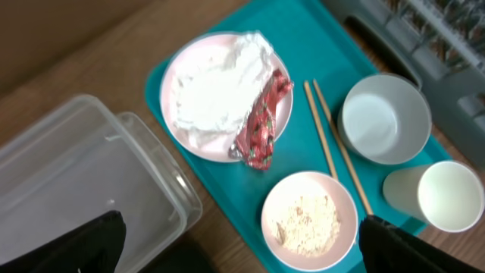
closer object to fingertips the cup at pixel (435, 190) vs the red wrapper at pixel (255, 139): the red wrapper
